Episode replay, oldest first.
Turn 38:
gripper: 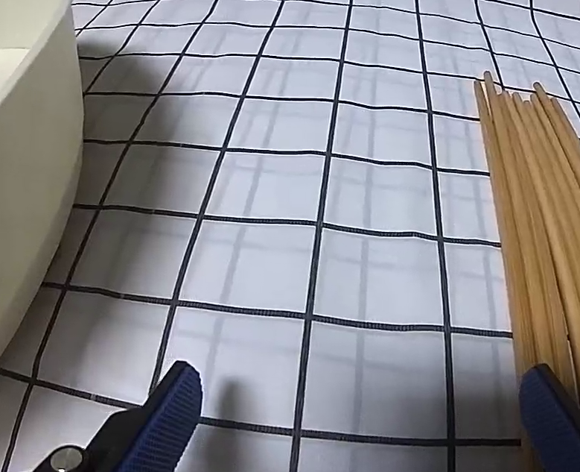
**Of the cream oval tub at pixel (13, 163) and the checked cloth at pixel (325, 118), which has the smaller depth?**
It looks like the cream oval tub is nearer.

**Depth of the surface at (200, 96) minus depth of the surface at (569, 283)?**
The surface at (200, 96) is farther by 0.076m.

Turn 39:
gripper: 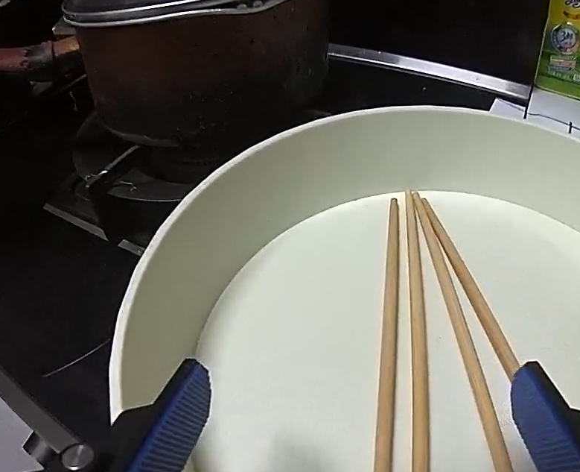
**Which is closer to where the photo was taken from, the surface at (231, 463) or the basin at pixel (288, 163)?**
The surface at (231, 463) is in front.

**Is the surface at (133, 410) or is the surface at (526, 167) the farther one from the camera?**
I think the surface at (526, 167).

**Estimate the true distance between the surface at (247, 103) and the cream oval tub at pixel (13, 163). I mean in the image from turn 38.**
0.128m or so.

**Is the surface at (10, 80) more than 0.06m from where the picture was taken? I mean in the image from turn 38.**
yes

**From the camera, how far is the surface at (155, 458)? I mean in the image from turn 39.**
Approximately 0.081m.

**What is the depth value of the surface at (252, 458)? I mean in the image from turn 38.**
The camera is 0.121m from the surface at (252, 458).

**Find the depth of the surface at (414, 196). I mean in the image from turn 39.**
I'd say 0.271m.

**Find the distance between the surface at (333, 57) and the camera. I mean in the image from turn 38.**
It's roughly 0.242m from the lens.

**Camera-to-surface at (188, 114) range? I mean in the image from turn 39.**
That's 0.261m.

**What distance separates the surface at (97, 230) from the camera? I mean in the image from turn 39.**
It's about 0.322m away.

